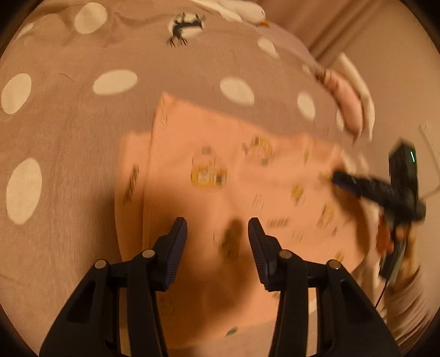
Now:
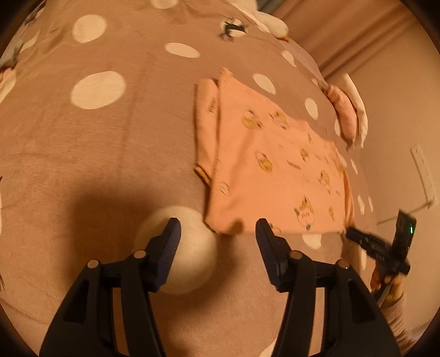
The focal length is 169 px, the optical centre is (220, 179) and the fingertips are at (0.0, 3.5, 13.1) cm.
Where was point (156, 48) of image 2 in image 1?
[82, 92]
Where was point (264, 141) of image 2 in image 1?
[227, 204]
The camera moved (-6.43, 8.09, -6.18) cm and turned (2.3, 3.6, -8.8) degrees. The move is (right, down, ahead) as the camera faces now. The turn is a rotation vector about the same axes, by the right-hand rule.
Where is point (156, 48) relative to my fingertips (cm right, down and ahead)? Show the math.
Same point in image 1: (82, 92)
Lens distortion: too large to triangulate
Depth ≈ 19.1 cm
Right of the camera ≈ -10.1 cm
Down from the camera ≈ -20.6 cm
From the fingertips = (right, down, depth) - fingertips = (-10.1, -20.6, 19.1) - (0.0, 3.5, 13.1) = (-10.1, -24.1, 6.0) cm
Would closing now pinch that exact spot? no
